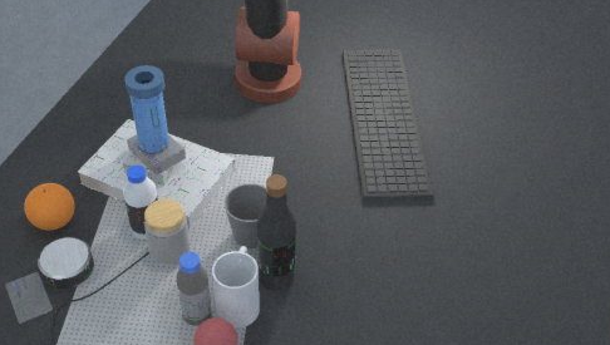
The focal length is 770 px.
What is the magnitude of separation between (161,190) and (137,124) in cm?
12.9

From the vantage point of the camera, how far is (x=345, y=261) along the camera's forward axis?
130.8 centimetres

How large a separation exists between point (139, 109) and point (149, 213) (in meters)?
0.175

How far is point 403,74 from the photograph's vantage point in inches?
64.48

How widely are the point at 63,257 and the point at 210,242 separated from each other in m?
0.242

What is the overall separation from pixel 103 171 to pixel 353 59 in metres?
0.593

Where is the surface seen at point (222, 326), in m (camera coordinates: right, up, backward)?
(-0.122, -0.228, -1.138)

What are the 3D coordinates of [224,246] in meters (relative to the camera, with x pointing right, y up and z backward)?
(-0.139, -0.127, -1.323)

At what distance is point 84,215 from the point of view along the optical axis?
1365 mm

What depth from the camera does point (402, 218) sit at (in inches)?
54.22

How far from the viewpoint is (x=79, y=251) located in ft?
4.146

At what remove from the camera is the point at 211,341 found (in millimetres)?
1124

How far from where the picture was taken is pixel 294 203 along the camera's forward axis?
1.396 m

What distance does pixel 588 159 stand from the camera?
1.493m

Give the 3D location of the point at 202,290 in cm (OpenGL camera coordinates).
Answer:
(-15.4, -17.7, -115.5)

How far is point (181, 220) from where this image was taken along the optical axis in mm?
1239
